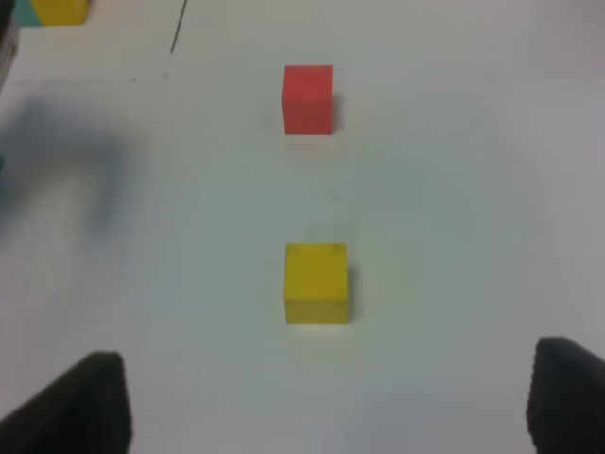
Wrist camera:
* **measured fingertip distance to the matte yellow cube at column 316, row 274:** 0.236 m
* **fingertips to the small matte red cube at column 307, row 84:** 0.364 m
